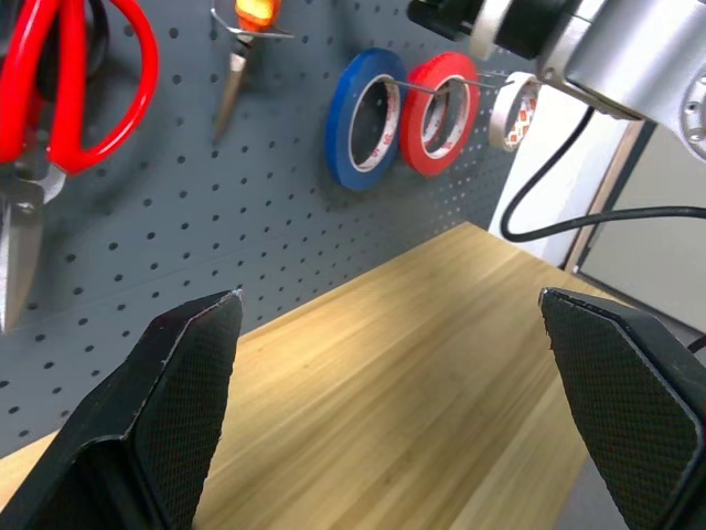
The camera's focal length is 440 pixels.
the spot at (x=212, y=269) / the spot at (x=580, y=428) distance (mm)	304
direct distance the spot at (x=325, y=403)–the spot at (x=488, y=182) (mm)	468
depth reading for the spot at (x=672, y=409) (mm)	62
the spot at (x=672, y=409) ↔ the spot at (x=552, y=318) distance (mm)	40
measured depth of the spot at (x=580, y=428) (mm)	87
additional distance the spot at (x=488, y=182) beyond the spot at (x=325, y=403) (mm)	313
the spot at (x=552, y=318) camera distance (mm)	101
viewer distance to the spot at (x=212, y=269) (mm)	347
